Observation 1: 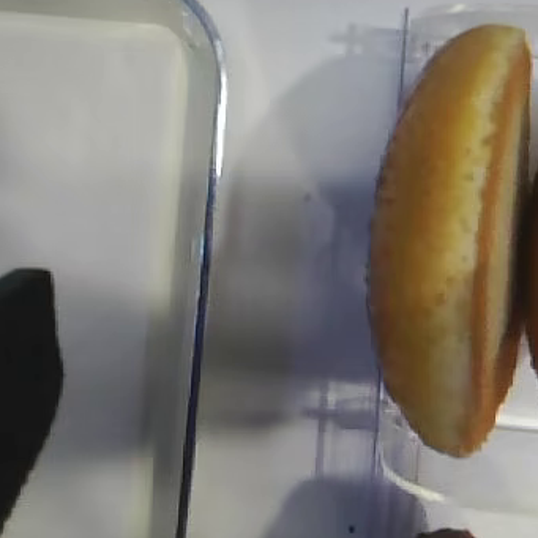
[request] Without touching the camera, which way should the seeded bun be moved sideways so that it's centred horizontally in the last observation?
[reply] Left.
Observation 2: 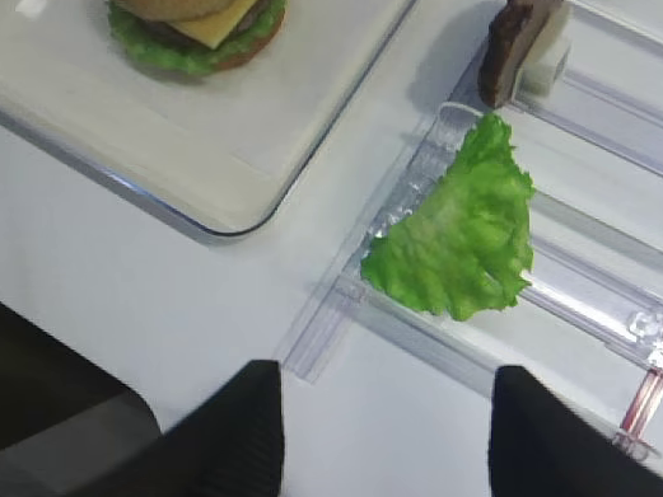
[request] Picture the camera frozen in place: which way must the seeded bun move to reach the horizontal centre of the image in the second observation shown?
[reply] Right.
